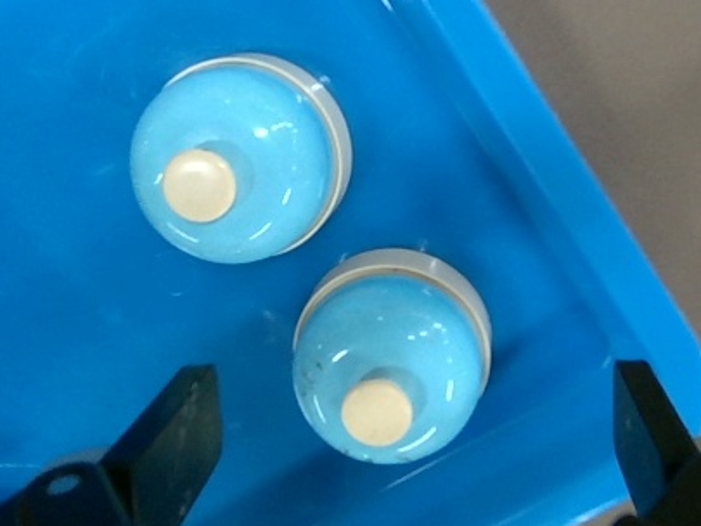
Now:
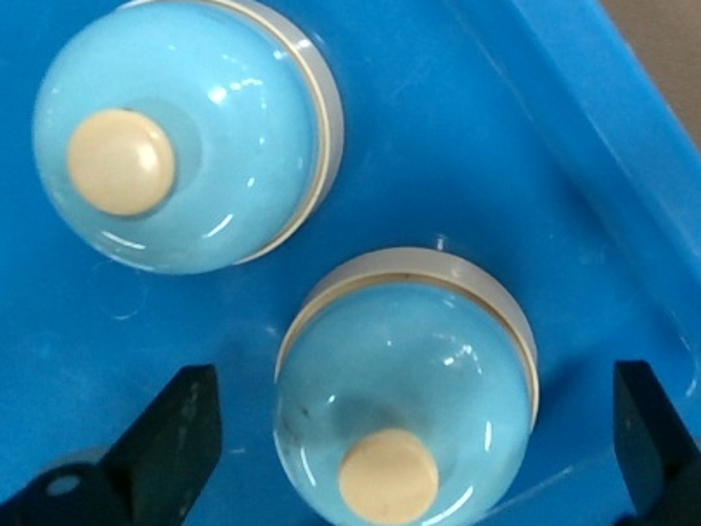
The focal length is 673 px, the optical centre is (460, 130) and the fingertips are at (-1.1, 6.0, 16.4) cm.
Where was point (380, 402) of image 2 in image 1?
[372, 360]
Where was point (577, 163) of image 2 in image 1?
[522, 189]
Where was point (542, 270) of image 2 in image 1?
[496, 268]
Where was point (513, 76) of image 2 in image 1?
[477, 124]
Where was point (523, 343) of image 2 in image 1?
[479, 322]
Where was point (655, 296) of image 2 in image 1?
[580, 293]
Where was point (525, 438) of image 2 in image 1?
[477, 391]
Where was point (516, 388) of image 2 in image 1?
[472, 355]
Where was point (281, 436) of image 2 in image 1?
[299, 384]
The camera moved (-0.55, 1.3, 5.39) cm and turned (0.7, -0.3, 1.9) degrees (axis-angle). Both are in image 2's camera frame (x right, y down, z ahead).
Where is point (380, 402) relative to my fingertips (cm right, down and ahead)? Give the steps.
Same point in image 1: (372, 360)
Lens distortion: small
Without the rotation = (372, 360) rotated by (-0.7, 0.3, -1.9) degrees = (383, 372)
Disparity in y = 372 − 402 = -30 px
Pixels from centre = 372 − 130 = 242 px
Depth = (focal length × move down − pixels from centre × move ahead) / disparity = (673 × 1.3 − 242 × 5.39) / (-30) = (874.9 − 1304.38) / (-30) = -429.48 / (-30) = 14.3 cm
Right of the camera = (x − centre x) × depth / focal length = (380 − 460) × 14.3 / 673 = -1.7 cm
Down from the camera = (y − centre y) × depth / focal length = (402 − 130) × 14.3 / 673 = 5.8 cm
Offset = (right, down, depth) − fingertips = (-1.7, 5.8, 14.3) − (-1.1, 6.0, 16.4) = (-0.6, -0.2, -2.1) cm
Would the fingertips close on that exact spot? yes
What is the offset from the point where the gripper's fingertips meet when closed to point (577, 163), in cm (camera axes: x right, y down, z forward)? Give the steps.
Same point in image 1: (522, 189)
Lens distortion: small
Without the rotation = (522, 189) rotated by (-0.7, 0.3, -1.9) degrees = (528, 195)
Disparity in x = 528 − 577 = -49 px
Pixels from centre = 528 − 460 = 68 px
Depth = (focal length × move right − pixels from centre × move ahead) / disparity = (673 × (-0.55) − 68 × 5.39) / (-49) = (-370.15 − 366.52) / (-49) = -736.67 / (-49) = 15.0 cm
Right of the camera = (x − centre x) × depth / focal length = (577 − 460) × 15.0 / 673 = 2.6 cm
Down from the camera = (y − centre y) × depth / focal length = (163 − 130) × 15.0 / 673 = 0.7 cm
Offset = (right, down, depth) − fingertips = (2.6, 0.7, 15.0) − (-1.1, 6.0, 16.4) = (3.7, -5.3, -1.4) cm
Would the fingertips close on that exact spot? no
